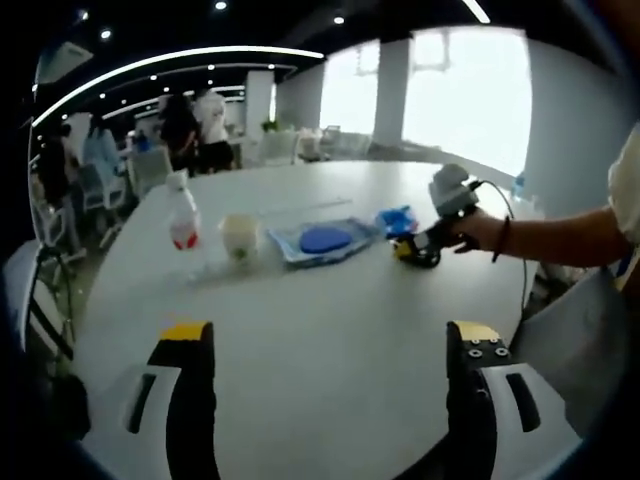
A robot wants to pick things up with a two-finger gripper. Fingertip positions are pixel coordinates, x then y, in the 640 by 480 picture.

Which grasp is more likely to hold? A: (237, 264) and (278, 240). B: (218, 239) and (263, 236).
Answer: B

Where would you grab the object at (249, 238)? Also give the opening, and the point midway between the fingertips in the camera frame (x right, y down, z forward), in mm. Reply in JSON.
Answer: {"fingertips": [[215, 243], [264, 234]], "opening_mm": 85, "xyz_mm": [-143, 6, 324]}

